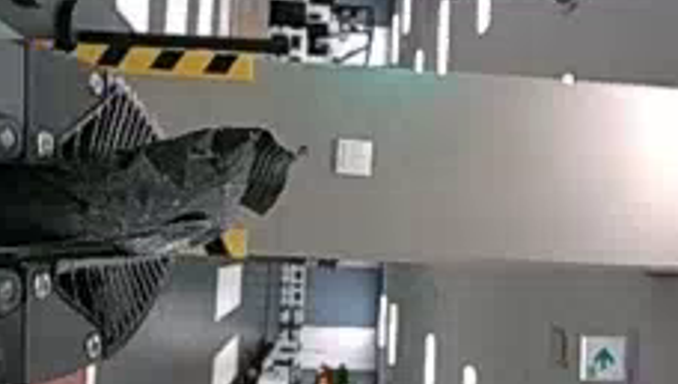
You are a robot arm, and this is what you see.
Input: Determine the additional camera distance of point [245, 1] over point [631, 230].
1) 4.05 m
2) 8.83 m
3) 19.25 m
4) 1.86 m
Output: 1) 4.05 m
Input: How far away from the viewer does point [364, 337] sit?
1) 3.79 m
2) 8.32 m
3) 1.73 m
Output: 2) 8.32 m
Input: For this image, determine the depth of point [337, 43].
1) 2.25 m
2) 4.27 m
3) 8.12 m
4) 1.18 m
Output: 3) 8.12 m
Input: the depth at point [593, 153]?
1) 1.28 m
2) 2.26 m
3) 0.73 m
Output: 2) 2.26 m
